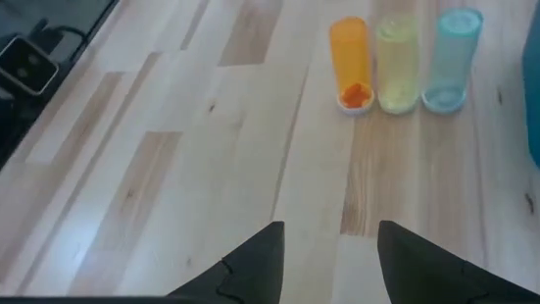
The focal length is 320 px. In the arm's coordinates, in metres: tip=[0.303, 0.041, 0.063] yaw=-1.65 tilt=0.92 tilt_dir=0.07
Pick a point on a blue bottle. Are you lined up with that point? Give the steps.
Blue bottle: pixel (453, 59)
Going straight down, the gripper lands at: (350, 286)
Gap right in the picture ~ 0.071 m
Gap up in the picture ~ 0.110 m
Picture right, in the arm's axes = (cos(yaw), sin(yaw)) = (cos(-1.65), sin(-1.65)) = (-0.079, -0.997)
Picture up, in the arm's axes = (-sin(yaw), cos(yaw)) = (0.997, -0.079)
Move = gap right * picture right + gap up * picture up = 0.071 * (-0.079, -0.997) + 0.110 * (0.997, -0.079) = (0.104, -0.079) m
Target = tip + move = (0.303, 0.041) + (0.104, -0.079) = (0.407, -0.038) m
Distance to move = sqrt(0.104**2 + (-0.079)**2) = 0.131 m
Lined up (within 0.02 m)? 0.131 >= 0.02, so no
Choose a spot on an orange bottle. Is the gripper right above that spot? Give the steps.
Orange bottle: pixel (352, 64)
Going straight down, the gripper lands at: (350, 286)
Gap right in the picture ~ 0.015 m
Gap up in the picture ~ 0.121 m
Picture right, in the arm's axes = (cos(yaw), sin(yaw)) = (cos(-1.65), sin(-1.65)) = (-0.079, -0.997)
Picture up, in the arm's axes = (-sin(yaw), cos(yaw)) = (0.997, -0.079)
Move = gap right * picture right + gap up * picture up = 0.015 * (-0.079, -0.997) + 0.121 * (0.997, -0.079) = (0.119, -0.025) m
Target = tip + move = (0.303, 0.041) + (0.119, -0.025) = (0.422, 0.016) m
Distance to move = sqrt(0.119**2 + (-0.025)**2) = 0.122 m
Lined up (within 0.02 m)? 0.122 >= 0.02, so no
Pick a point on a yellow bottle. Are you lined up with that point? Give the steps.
Yellow bottle: pixel (397, 67)
Going straight down, the gripper lands at: (350, 286)
Gap right in the picture ~ 0.041 m
Gap up in the picture ~ 0.116 m
Picture right, in the arm's axes = (cos(yaw), sin(yaw)) = (cos(-1.65), sin(-1.65)) = (-0.079, -0.997)
Picture up, in the arm's axes = (-sin(yaw), cos(yaw)) = (0.997, -0.079)
Move = gap right * picture right + gap up * picture up = 0.041 * (-0.079, -0.997) + 0.116 * (0.997, -0.079) = (0.112, -0.050) m
Target = tip + move = (0.303, 0.041) + (0.112, -0.050) = (0.415, -0.009) m
Distance to move = sqrt(0.112**2 + (-0.050)**2) = 0.123 m
Lined up (within 0.02 m)? 0.123 >= 0.02, so no
